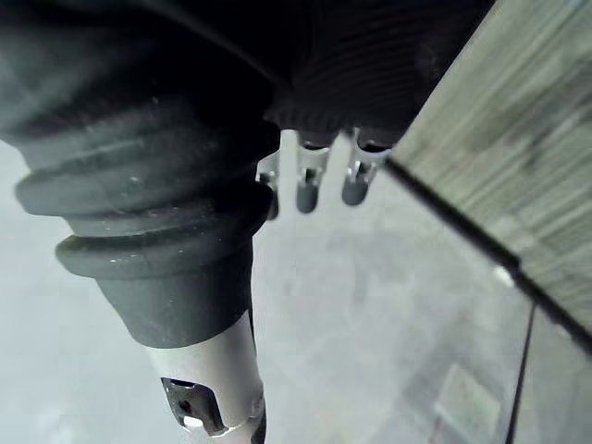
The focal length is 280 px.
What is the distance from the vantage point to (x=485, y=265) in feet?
1.840

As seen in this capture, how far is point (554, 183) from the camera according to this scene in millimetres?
479

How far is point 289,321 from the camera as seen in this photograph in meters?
0.359

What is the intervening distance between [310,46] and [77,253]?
70 millimetres

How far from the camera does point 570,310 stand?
1.849 ft

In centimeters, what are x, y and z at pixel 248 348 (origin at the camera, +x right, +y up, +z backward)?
(-1.3, -3.8, -9.2)

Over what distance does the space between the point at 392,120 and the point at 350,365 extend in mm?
341

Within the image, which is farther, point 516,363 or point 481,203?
point 481,203

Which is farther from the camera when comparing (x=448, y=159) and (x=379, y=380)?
(x=448, y=159)

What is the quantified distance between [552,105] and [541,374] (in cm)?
44.1

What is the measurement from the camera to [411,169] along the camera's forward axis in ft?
2.081

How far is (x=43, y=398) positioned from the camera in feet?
0.802

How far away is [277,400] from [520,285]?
0.550 m

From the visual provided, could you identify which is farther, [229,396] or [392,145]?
[392,145]

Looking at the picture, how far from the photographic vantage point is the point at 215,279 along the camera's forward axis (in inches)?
2.84

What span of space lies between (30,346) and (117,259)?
0.303 meters

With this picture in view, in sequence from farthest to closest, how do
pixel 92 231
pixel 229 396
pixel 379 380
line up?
pixel 379 380 > pixel 229 396 > pixel 92 231

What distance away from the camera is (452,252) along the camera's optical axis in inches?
21.41

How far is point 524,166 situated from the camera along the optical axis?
0.498 meters

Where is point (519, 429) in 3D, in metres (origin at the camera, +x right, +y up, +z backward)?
(0.336, -0.287, -0.400)

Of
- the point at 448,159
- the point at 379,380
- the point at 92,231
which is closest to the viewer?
the point at 92,231

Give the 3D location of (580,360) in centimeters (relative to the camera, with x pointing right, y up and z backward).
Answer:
(55.6, -24.3, -51.9)

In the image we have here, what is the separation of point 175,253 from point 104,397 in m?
0.287
